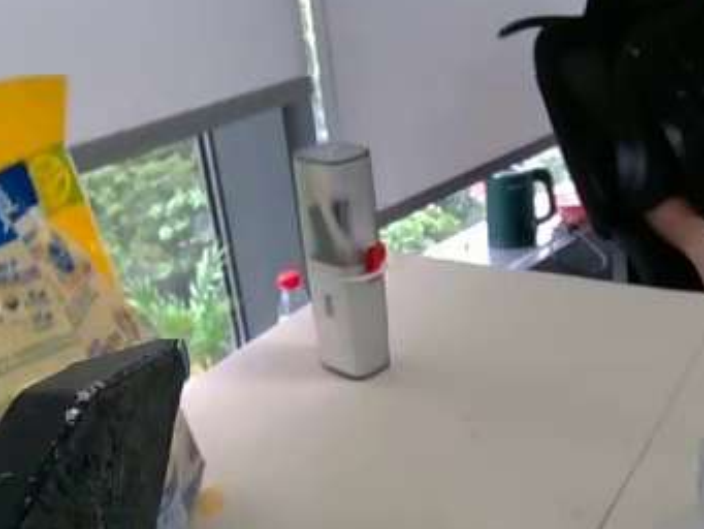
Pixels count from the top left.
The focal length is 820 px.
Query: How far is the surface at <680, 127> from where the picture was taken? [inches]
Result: Around 40.3 in
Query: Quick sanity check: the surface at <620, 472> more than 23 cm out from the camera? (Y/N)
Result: Y
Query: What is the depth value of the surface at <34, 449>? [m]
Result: Around 0.070 m
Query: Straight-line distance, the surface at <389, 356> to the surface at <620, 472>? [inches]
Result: Around 8.5 in
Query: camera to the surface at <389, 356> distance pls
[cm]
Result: Around 66.5 cm
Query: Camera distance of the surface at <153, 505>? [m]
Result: Around 0.091 m
